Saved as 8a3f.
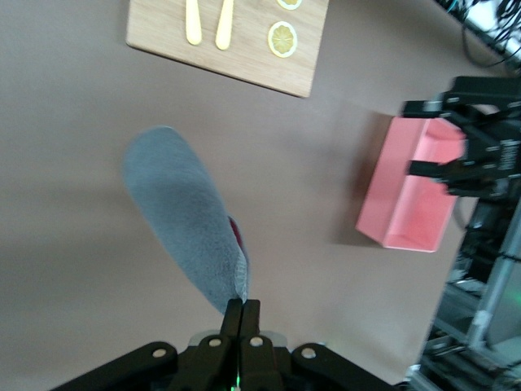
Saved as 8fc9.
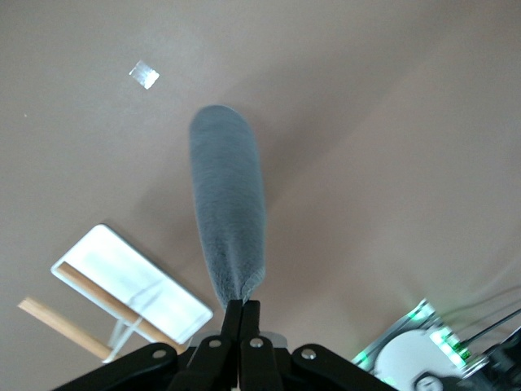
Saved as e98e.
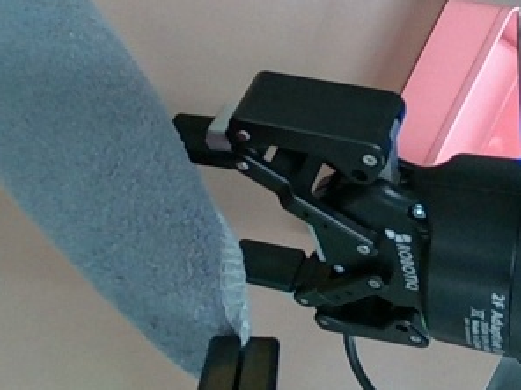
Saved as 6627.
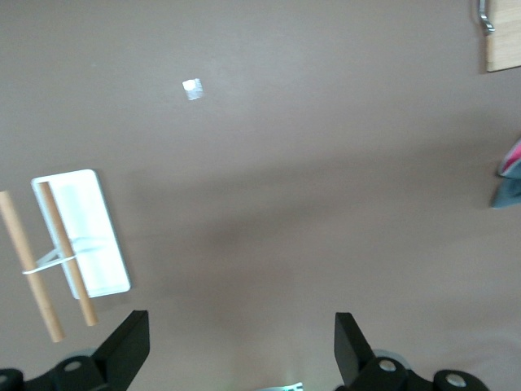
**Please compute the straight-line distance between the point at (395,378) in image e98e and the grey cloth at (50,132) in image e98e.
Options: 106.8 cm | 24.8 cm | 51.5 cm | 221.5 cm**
106.8 cm

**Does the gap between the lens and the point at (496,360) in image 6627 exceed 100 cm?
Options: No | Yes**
No

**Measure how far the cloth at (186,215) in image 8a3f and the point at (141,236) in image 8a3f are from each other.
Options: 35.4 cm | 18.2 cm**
35.4 cm

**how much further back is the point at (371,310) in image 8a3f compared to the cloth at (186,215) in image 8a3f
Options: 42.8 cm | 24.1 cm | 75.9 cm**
75.9 cm

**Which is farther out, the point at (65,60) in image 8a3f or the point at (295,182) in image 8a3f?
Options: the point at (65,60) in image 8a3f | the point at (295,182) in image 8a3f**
the point at (295,182) in image 8a3f

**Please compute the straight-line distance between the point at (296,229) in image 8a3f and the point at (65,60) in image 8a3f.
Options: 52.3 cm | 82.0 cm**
52.3 cm

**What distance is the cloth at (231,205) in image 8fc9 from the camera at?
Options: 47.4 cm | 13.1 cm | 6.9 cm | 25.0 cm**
25.0 cm

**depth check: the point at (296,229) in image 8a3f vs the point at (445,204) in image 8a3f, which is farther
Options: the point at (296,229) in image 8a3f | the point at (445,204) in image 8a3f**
the point at (445,204) in image 8a3f

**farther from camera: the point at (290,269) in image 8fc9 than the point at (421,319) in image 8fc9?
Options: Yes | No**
No

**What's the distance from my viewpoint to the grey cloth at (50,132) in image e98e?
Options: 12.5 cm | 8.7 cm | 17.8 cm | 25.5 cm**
17.8 cm

